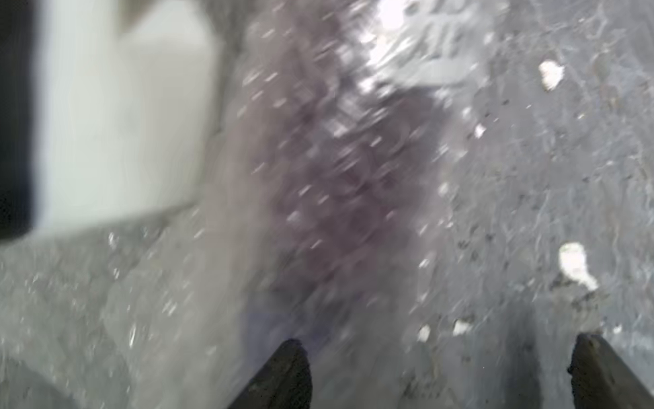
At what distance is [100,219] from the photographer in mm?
73

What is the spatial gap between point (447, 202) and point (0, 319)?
0.214 metres

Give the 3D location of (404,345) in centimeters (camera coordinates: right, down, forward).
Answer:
(2.4, 3.7, 13.8)

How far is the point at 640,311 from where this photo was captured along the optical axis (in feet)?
0.356

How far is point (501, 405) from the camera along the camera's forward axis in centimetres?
13.0

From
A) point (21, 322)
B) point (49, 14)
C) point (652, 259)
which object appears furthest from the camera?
point (21, 322)

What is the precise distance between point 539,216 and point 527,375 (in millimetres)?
41

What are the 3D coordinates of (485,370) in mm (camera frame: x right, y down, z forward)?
(46, 44, 132)

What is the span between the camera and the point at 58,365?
23.1 centimetres

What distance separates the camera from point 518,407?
127 mm

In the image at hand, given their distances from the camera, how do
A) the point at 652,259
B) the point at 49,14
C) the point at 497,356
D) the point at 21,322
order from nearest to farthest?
the point at 49,14, the point at 652,259, the point at 497,356, the point at 21,322

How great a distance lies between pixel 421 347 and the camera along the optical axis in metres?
0.143

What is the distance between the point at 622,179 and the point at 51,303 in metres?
0.232

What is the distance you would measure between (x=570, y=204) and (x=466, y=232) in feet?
0.104

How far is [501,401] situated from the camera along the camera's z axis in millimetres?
130

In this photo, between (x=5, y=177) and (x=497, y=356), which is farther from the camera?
(x=497, y=356)

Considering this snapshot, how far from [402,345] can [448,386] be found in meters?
0.019

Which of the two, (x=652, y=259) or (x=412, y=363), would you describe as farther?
(x=412, y=363)

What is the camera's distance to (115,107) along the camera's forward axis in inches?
2.68

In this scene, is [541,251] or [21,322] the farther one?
[21,322]

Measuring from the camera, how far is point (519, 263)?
0.125 m

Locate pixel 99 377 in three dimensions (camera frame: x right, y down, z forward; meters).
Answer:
(-0.083, 0.060, 0.218)
